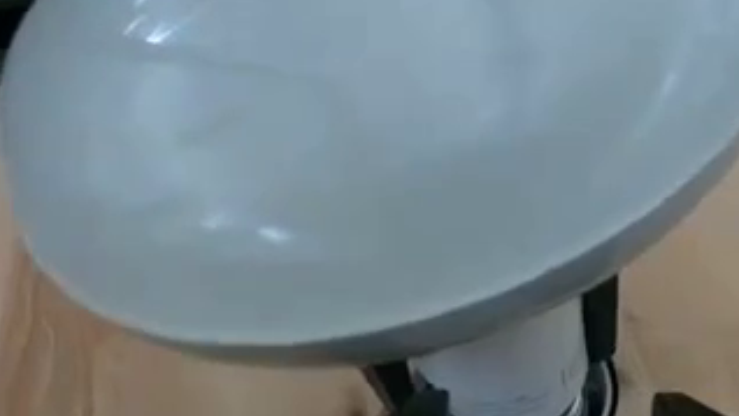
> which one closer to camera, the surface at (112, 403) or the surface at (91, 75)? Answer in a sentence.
Pretty sure it's the surface at (91, 75).
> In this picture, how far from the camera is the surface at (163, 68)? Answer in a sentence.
It's about 10 centimeters away.
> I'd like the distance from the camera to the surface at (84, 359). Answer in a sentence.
Its depth is about 27 centimeters.
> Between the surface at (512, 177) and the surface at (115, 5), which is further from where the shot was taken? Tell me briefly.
the surface at (115, 5)
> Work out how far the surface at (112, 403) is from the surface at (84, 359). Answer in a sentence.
My estimate is 2 centimeters.
